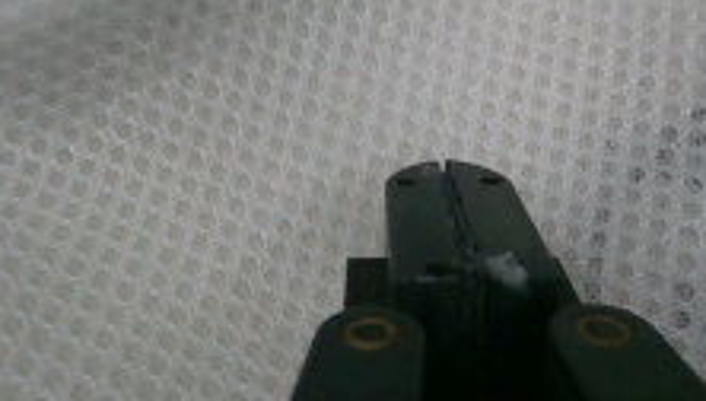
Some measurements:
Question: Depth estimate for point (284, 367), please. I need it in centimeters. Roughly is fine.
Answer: Approximately 11 centimeters.

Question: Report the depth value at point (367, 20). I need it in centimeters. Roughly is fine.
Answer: Maybe 15 centimeters.

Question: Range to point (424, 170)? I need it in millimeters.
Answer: Point (424, 170) sits about 113 millimeters away.

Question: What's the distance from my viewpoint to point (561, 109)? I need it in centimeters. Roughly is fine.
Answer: About 13 centimeters from the camera.

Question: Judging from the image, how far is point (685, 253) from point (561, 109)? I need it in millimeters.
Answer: I'd say 35 millimeters.

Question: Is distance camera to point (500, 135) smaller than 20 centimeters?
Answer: yep

